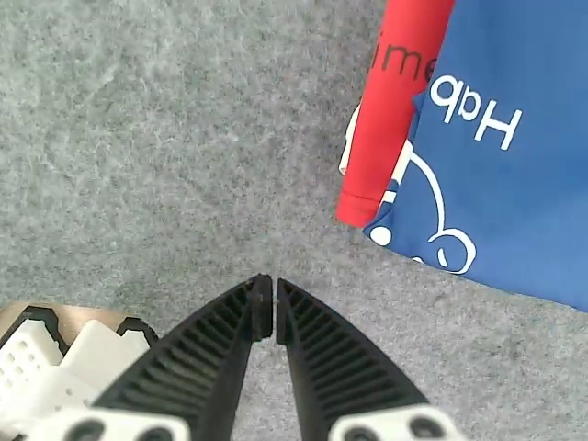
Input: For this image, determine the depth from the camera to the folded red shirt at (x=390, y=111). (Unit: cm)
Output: 20.2 cm.
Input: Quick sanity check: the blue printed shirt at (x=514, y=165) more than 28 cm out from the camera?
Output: No.
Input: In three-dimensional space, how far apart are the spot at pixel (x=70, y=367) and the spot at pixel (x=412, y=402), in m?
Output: 0.172 m.
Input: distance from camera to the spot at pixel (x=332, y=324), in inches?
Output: 4.3 in.
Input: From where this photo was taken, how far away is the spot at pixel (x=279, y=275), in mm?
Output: 258 mm.
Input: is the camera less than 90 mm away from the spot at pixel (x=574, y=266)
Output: No.
